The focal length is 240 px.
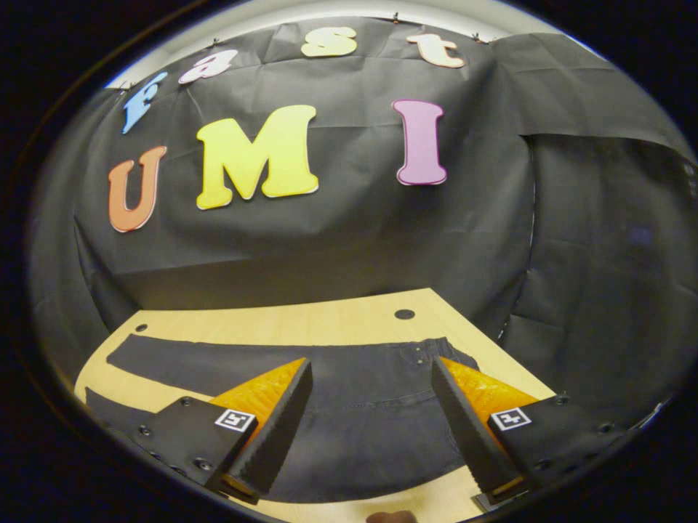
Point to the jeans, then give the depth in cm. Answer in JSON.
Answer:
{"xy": [370, 407], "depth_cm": 27.4}

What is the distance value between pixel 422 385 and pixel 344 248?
0.425 meters

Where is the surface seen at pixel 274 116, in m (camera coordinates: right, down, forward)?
(-0.206, -0.428, 0.476)

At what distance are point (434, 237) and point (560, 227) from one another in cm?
48.8

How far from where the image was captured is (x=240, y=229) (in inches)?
21.75

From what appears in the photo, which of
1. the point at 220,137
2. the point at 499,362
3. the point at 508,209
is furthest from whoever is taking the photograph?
the point at 508,209

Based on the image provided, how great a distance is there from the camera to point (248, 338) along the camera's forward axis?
19.82 inches

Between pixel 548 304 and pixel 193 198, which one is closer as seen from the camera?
pixel 193 198

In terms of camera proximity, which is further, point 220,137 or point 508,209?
point 508,209

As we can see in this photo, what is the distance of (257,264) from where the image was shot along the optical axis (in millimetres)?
601

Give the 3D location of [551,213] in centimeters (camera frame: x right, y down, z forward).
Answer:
(70.5, -20.1, 57.4)

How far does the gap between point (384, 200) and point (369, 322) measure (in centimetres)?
34.8

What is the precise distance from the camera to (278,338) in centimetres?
49.9

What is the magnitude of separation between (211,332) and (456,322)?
63.4cm

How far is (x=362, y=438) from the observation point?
21.6 cm

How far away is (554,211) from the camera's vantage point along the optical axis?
56.1 cm

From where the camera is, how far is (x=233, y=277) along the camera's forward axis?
60.7cm

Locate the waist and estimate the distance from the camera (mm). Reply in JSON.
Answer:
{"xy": [439, 350], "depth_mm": 383}

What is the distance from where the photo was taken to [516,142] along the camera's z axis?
0.521 metres
